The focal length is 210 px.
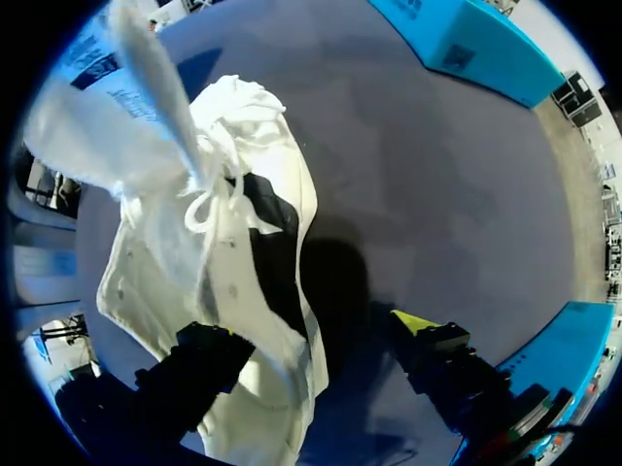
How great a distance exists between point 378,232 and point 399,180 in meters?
0.052

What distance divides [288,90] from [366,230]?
170mm

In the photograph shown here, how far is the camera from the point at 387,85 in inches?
7.03

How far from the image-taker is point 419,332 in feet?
0.264

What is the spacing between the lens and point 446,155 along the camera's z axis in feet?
0.563

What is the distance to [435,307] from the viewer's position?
0.159 m

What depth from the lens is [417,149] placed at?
0.171 meters

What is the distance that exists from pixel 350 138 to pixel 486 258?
0.601 feet

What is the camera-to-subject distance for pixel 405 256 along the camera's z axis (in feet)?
0.534

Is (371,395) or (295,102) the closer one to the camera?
(371,395)

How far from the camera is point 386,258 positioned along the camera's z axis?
0.162 m

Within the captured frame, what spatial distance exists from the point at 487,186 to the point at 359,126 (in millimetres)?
156

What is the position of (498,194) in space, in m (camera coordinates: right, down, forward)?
(0.200, -0.051, 0.169)

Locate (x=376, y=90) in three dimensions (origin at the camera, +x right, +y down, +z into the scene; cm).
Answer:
(5.7, -16.3, 17.7)

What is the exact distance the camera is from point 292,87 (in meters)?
0.176

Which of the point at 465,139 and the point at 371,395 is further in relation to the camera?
the point at 465,139

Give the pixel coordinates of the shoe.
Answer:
[233, 252]
